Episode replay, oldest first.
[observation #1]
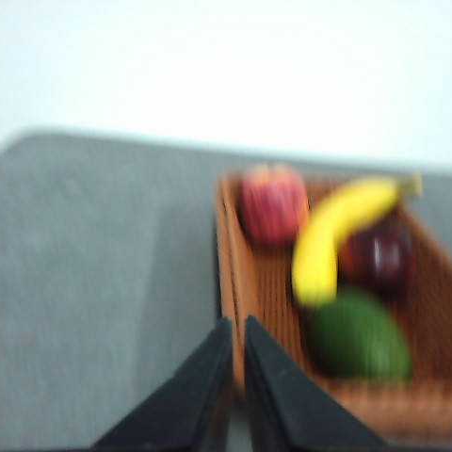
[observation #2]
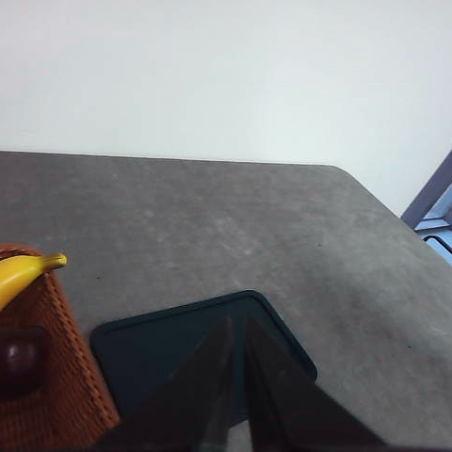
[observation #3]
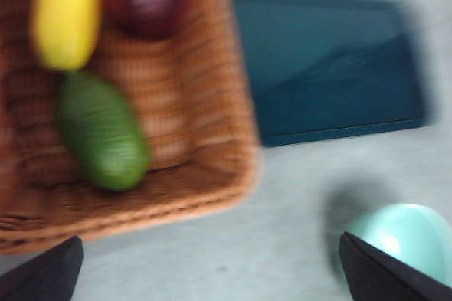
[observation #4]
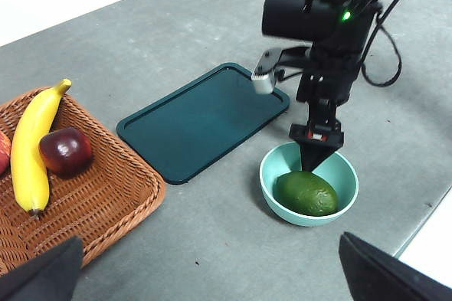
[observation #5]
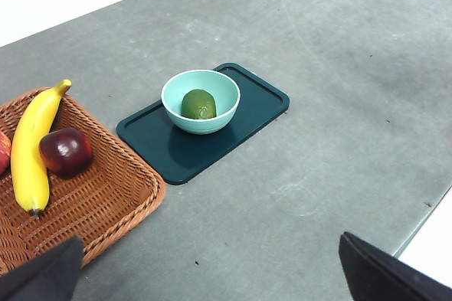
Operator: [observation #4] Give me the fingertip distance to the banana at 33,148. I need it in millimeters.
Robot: 411
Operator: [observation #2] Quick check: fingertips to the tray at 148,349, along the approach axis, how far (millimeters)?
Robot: 301
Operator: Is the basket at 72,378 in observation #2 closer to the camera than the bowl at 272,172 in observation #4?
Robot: Yes.
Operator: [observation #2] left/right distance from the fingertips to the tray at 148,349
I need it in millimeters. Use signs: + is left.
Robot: +104
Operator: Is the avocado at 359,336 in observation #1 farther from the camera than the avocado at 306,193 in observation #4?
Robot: No.
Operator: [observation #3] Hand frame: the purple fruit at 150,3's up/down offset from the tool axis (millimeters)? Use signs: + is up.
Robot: +88
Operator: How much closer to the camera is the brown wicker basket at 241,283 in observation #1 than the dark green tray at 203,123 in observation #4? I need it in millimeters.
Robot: 240
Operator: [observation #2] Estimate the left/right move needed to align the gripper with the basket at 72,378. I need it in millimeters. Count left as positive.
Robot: +150
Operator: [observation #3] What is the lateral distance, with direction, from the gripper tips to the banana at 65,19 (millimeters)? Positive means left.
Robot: +103
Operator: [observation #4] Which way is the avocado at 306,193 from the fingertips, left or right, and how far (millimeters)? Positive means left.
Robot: -117
